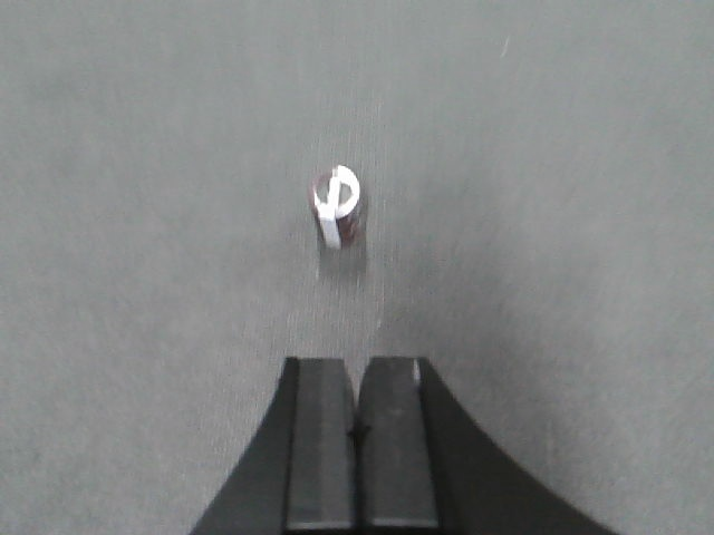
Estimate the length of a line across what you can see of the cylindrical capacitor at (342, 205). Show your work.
Real span ≈ 2.9 cm
Edges: (314, 214), (362, 200)
Apparent span = √((362 - 314)² + (214 - 200)²) = 50 px
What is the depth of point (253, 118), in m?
0.381
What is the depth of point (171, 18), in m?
0.423
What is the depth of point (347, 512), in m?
0.073
